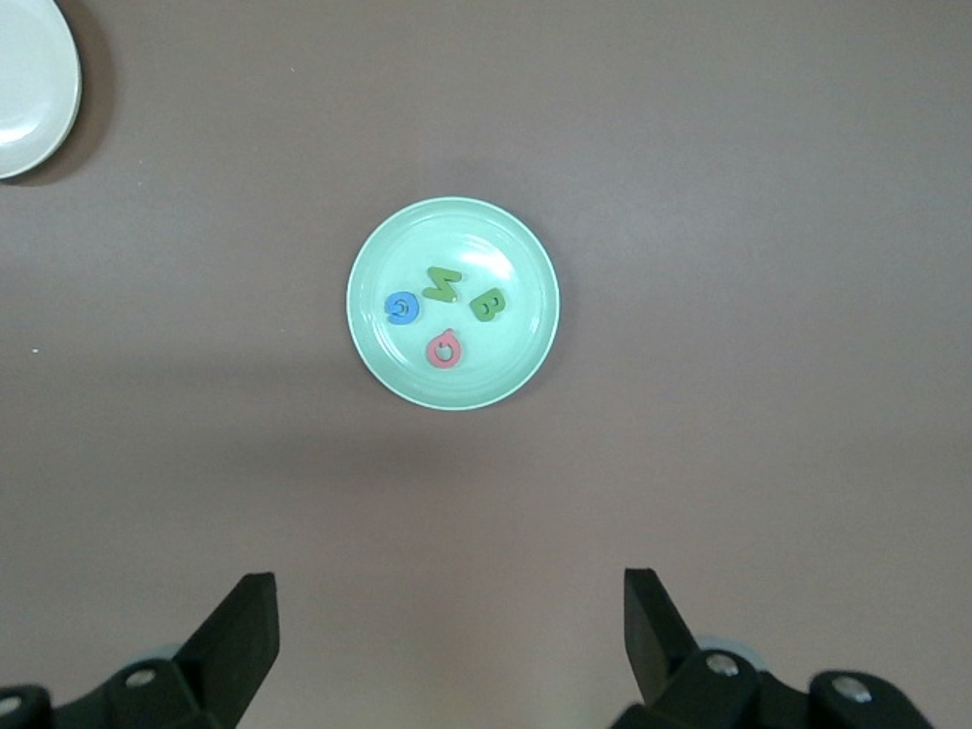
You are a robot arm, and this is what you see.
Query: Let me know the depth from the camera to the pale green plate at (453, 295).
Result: 0.568 meters
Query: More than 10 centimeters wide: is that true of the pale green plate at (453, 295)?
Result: Yes
